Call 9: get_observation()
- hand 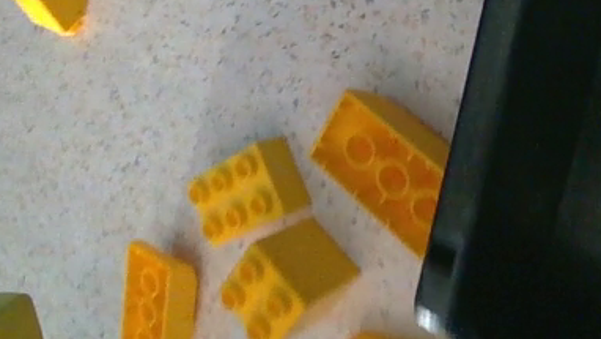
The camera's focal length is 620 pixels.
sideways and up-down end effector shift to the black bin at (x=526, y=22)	4 cm right, then 3 cm up
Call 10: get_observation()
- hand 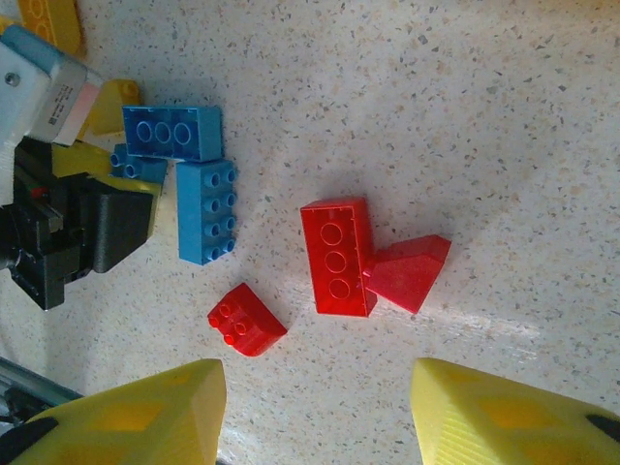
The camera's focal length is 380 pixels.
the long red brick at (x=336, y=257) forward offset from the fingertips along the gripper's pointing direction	11 cm
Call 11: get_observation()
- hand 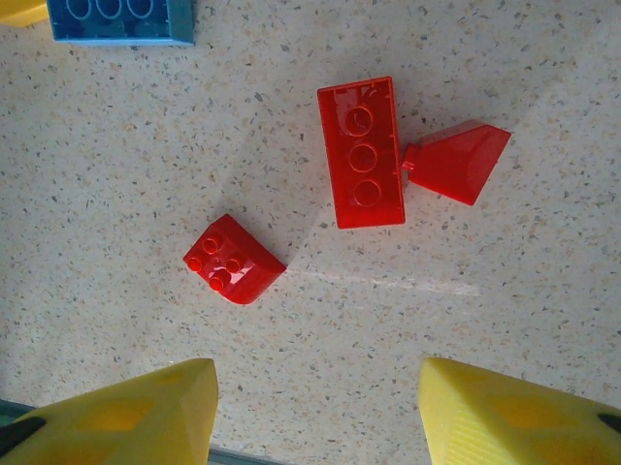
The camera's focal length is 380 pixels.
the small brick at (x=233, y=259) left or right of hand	left
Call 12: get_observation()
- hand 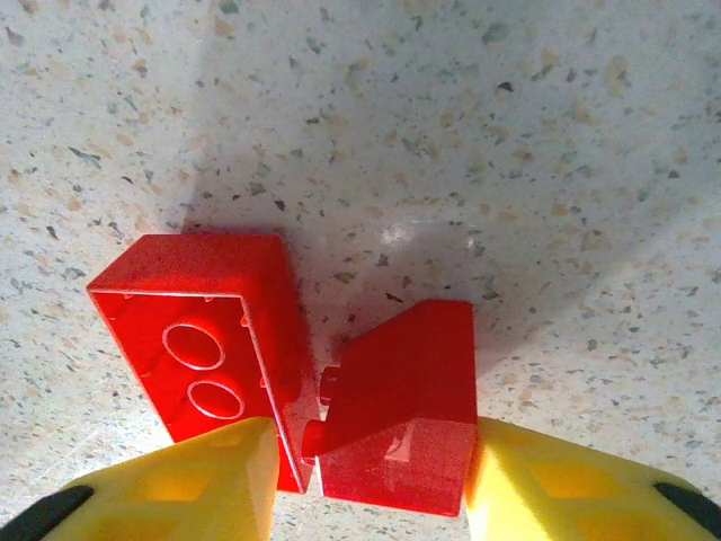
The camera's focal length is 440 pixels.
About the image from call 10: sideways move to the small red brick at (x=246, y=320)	5 cm left
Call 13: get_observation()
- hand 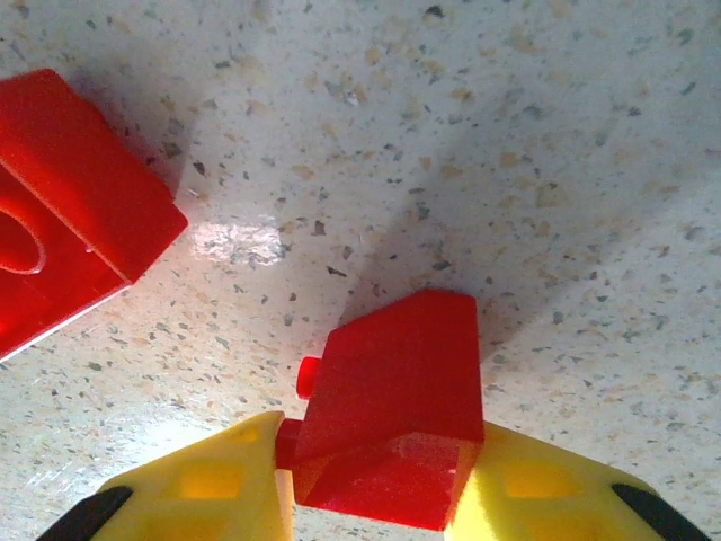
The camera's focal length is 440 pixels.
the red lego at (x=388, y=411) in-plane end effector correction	0 cm right, then 2 cm up
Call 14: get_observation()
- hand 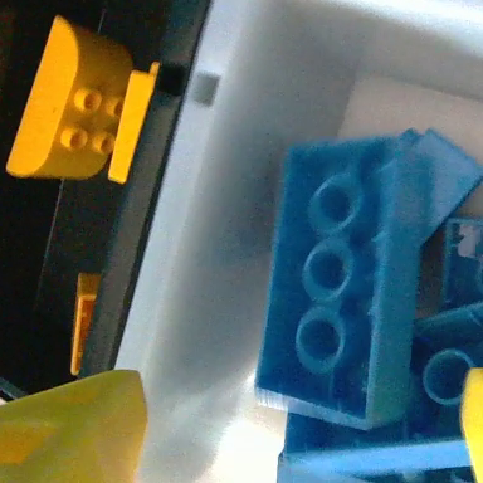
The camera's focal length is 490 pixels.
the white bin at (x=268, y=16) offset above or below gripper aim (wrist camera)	6 cm up
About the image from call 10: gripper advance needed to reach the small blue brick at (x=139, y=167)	18 cm
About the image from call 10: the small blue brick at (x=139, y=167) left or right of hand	left
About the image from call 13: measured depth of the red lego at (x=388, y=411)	7 cm
